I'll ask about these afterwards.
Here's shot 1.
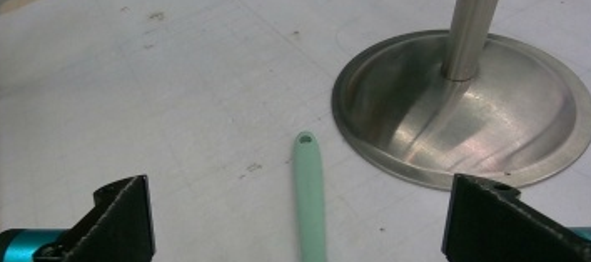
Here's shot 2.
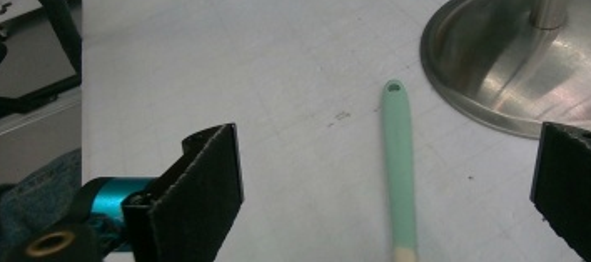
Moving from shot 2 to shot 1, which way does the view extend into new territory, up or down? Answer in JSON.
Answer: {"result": "up"}
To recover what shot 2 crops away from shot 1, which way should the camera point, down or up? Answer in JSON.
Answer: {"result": "up"}
